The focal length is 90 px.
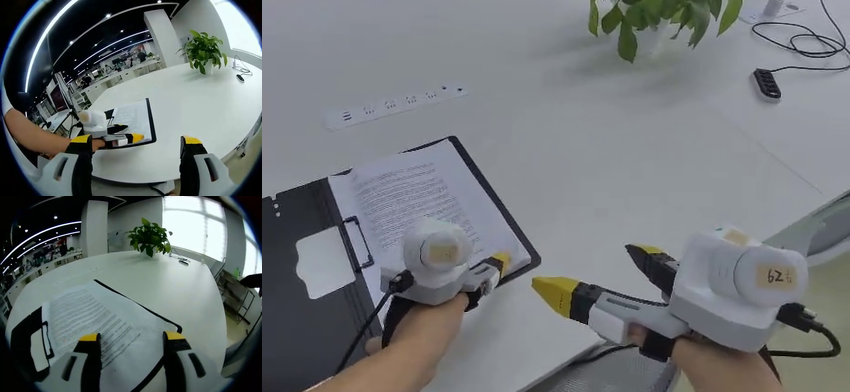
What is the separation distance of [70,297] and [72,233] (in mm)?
7208

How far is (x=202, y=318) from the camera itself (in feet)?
0.494

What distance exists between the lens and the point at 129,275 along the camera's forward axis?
13.38 inches

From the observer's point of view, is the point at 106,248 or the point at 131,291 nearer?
the point at 131,291

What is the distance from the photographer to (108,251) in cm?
328.3

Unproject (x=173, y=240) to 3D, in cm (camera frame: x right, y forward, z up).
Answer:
(105.1, 171.2, 138.0)

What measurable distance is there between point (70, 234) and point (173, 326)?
291.79 inches

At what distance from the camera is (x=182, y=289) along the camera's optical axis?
26.3 centimetres

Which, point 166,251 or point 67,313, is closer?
point 67,313

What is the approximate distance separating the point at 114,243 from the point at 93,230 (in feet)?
3.708

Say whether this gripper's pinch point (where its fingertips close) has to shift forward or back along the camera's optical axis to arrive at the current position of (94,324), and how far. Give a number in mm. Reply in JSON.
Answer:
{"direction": "forward", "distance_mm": 20}

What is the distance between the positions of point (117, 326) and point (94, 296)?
0.110 meters

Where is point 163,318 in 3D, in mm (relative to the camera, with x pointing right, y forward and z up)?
(63, 163, -49)

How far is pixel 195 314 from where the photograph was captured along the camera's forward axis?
16.4cm

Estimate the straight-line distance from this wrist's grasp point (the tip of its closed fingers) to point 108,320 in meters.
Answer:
0.055

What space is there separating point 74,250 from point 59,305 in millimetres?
5521

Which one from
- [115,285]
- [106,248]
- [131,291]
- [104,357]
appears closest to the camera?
[104,357]

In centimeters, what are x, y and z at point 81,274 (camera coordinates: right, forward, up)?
(-25.1, 37.0, 9.9)

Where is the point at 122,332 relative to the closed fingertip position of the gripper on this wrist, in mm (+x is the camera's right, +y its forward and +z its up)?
(-17, 9, -1)

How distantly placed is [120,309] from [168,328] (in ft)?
0.326

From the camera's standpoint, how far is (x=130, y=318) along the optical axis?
0.486 ft

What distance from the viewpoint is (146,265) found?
0.487 m

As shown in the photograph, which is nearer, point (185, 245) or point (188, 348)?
point (188, 348)

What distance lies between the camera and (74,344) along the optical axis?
0.096 meters

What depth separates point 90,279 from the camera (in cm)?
31.3

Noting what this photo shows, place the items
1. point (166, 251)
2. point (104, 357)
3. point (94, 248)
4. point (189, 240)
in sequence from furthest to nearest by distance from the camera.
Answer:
1. point (94, 248)
2. point (189, 240)
3. point (166, 251)
4. point (104, 357)

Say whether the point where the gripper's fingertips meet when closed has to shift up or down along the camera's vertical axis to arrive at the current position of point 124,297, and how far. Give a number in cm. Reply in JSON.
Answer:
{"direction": "up", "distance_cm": 4.9}
